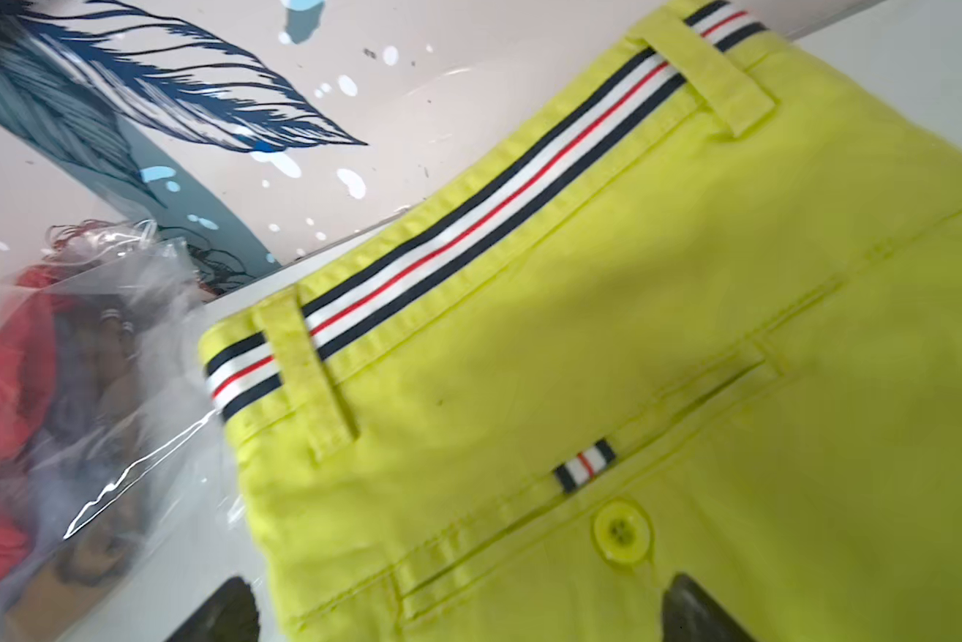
### Which direction, left or right, aligns the end effector with the yellow trousers @ (734, 344)?
Right.

### What advance is still needed to bring the fingertips level with the yellow trousers @ (734, 344) in centimeters?
6.4 centimetres.

### How far is the yellow trousers @ (734, 344) from the tool's pointing line, up or down, in the wrist camera image in centimeters?
1.7 centimetres up.

